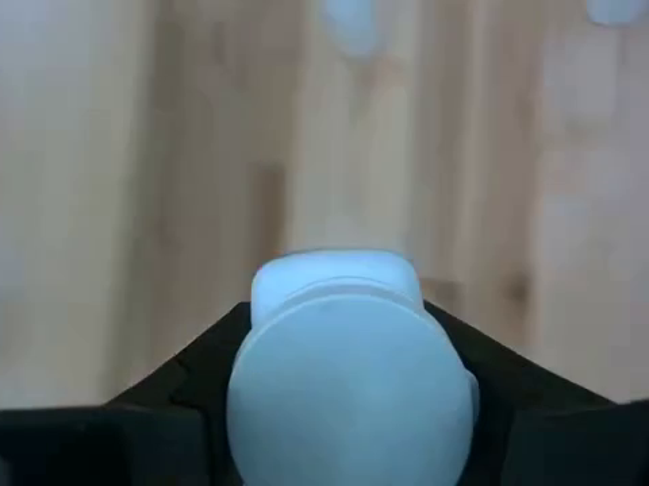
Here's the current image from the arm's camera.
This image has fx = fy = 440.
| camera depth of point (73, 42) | 9.4 inches. |
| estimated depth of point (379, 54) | 13.6 inches. |
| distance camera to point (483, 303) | 12.0 inches. |
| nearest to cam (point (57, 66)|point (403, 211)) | Point (57, 66). |
